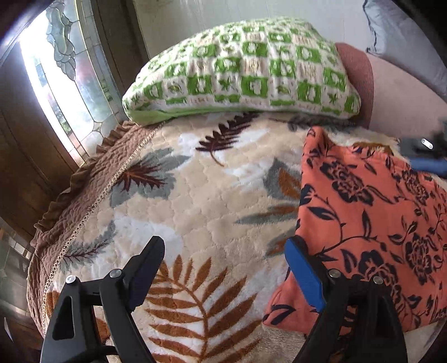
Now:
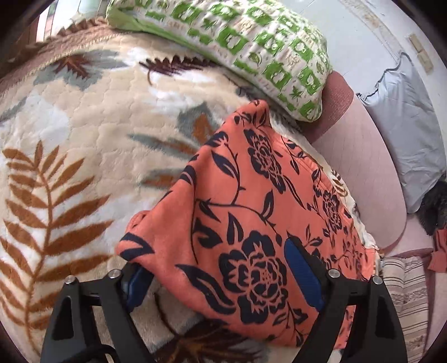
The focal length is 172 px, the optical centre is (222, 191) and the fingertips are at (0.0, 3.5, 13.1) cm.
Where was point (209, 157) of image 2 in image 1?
[309, 216]
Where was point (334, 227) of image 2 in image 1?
[422, 200]
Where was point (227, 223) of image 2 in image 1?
[343, 258]
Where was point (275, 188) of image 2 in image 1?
[365, 205]
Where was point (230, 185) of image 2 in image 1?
[334, 227]
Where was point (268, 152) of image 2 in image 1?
[346, 173]
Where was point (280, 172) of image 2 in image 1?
[362, 185]
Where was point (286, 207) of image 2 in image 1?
[380, 214]
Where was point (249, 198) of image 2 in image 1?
[351, 229]
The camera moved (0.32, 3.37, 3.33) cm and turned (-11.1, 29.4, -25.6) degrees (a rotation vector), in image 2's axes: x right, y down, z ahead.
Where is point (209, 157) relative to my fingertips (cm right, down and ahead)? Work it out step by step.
In image 1: (309, 216)
Lens distortion: too large to triangulate
Estimated depth: about 13.8 cm
Right of the camera = (x - centre x) * depth / focal length = (209 - 222) * 13.8 / 172 = -1.0 cm
Down from the camera = (y - centre y) * depth / focal length = (157 - 191) * 13.8 / 172 = -2.7 cm
From the fingertips = (right, down, depth) - fingertips = (-1.0, -2.7, 13.8) - (0.0, 3.5, 13.1) = (-1.0, -6.2, 0.7) cm
Between the fingers? no
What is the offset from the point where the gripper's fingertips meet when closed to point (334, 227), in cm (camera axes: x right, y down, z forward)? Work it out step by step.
In image 1: (422, 200)
Lens distortion: too large to triangulate
Estimated depth: about 24.2 cm
Right of the camera: about 18.9 cm
Down from the camera: about 6.1 cm
From the fingertips = (right, down, depth) - fingertips = (18.9, 6.1, 24.2) - (0.0, 3.5, 13.1) = (18.9, 2.6, 11.1) cm
Between the fingers? no
